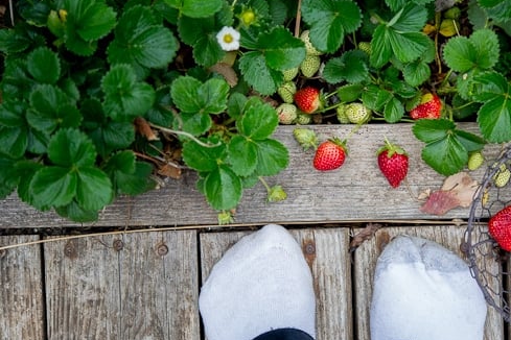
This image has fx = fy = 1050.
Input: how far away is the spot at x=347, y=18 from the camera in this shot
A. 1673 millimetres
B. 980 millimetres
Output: B
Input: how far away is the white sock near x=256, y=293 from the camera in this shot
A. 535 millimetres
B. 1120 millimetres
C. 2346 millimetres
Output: B
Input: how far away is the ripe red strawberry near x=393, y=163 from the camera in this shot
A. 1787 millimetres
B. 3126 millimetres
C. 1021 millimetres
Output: C
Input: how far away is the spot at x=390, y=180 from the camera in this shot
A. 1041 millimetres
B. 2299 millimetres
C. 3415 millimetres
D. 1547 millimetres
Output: A
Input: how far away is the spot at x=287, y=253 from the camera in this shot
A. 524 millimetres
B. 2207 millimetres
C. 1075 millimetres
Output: C
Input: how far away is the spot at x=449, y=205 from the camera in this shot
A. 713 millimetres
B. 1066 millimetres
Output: B
